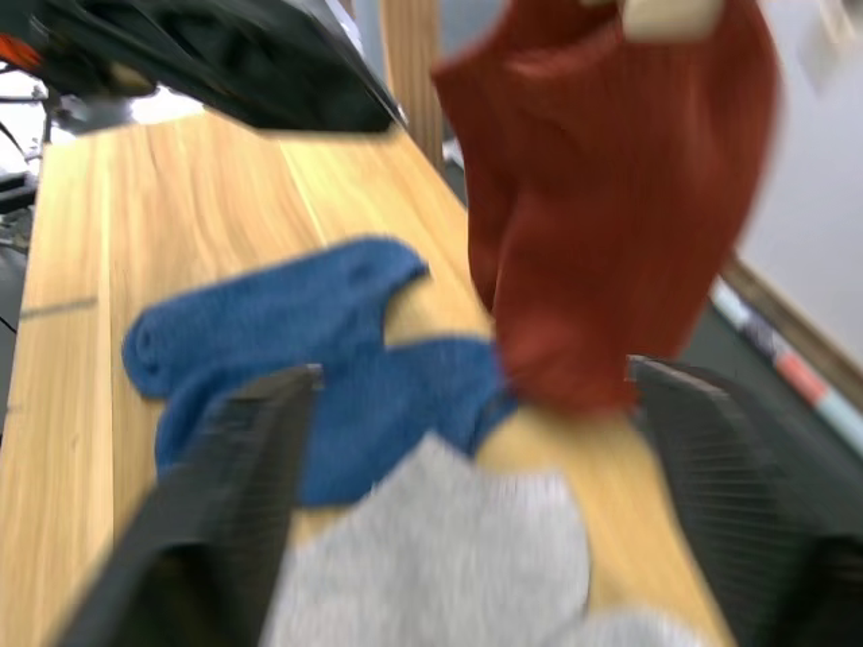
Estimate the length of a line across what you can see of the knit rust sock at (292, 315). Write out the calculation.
Actual span ≈ 17.3 cm
Endpoints: (126, 369), (412, 278)
Apparent span = √((412 − 126)² + (369 − 278)²) = 300 px
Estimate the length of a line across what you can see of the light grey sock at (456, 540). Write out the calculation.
Actual span ≈ 11.9 cm
Endpoints: (317, 540), (585, 540)
Apparent span = 585 − 317 = 268 px
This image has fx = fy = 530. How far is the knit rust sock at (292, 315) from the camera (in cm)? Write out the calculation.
Depth = focal length × actual span ÷ apparent span = 530 × 17.3 ÷ 300 = 30.6 cm
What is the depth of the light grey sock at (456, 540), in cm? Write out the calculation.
Depth = focal length × actual span ÷ apparent span = 530 × 11.9 ÷ 268 = 23.5 cm
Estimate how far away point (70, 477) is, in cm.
25.8
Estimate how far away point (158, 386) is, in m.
0.283
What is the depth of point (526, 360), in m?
0.248
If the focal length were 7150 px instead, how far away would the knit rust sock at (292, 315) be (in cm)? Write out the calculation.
Depth = focal length × actual span ÷ apparent span = 7150 × 17.3 ÷ 300 = 412.3 cm
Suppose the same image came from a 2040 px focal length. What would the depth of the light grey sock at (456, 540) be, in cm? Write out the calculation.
Depth = focal length × actual span ÷ apparent span = 2040 × 11.9 ÷ 268 = 90.6 cm
